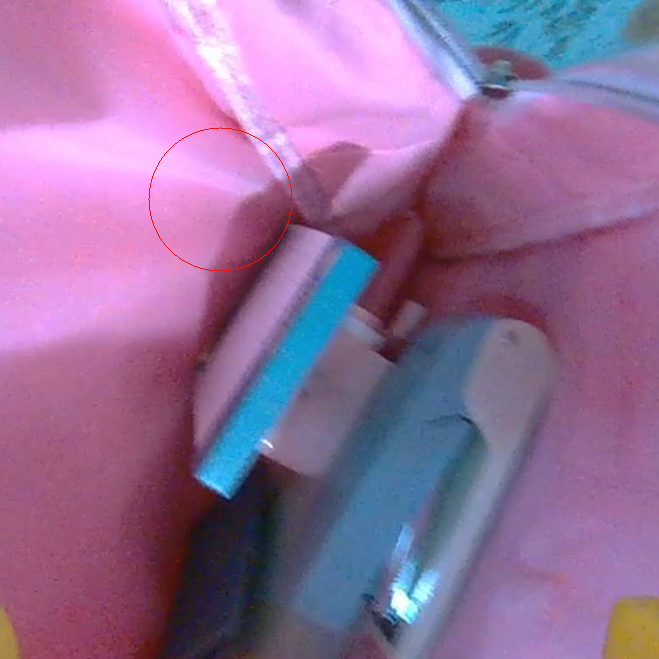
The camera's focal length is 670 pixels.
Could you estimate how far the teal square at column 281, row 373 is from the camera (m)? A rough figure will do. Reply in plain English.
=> The teal square at column 281, row 373 sits 0.18 m from the camera.
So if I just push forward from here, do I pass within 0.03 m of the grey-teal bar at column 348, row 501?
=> nope
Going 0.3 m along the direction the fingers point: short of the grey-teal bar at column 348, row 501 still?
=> nope
